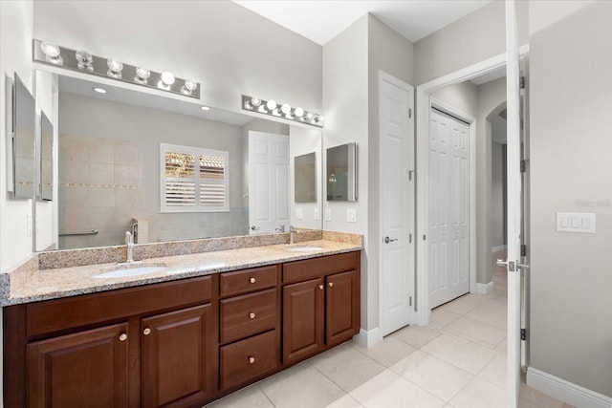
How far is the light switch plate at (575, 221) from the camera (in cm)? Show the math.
Edges: (555, 222), (595, 223)
Actual span: about 24.5 cm
Span in pixels = sqrt((595 - 555)^2 + (223 - 222)^2) = 40 px
Focal length: about 270 px
Distance = focal length * actual span / span in pixels = 270 * 24.5 / 40 = 165.4 cm
